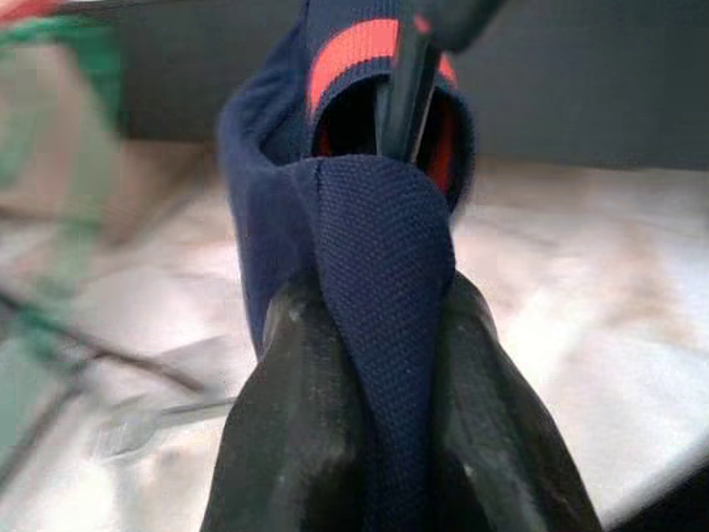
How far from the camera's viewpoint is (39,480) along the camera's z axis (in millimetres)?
839

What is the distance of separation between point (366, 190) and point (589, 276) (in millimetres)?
924

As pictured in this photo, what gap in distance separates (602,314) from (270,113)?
839mm

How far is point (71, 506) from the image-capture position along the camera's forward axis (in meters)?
0.804

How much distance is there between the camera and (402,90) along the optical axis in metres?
0.067

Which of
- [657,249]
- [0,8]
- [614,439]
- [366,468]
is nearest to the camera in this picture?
[366,468]

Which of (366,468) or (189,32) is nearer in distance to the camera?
(366,468)

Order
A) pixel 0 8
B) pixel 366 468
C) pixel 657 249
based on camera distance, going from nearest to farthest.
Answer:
pixel 366 468 → pixel 0 8 → pixel 657 249

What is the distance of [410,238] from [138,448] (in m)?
0.629

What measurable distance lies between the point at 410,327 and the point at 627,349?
2.854 ft

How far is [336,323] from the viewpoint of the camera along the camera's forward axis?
6.6cm

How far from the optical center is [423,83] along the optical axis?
0.214ft

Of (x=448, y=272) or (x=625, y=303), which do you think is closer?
(x=448, y=272)

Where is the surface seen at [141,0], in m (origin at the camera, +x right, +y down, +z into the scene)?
(-0.358, -0.448, 0.862)

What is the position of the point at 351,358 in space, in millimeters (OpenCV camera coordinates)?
(0, 11, 63)

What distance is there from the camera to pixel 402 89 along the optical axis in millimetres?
67

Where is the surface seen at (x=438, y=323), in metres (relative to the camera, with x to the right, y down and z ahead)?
(0.011, 0.007, 0.067)

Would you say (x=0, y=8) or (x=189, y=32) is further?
(x=189, y=32)

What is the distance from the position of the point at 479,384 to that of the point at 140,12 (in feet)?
3.338

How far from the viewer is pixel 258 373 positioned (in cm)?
6.4

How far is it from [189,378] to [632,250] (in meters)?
0.796

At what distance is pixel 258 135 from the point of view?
0.134 metres

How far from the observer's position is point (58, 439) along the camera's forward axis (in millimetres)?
881
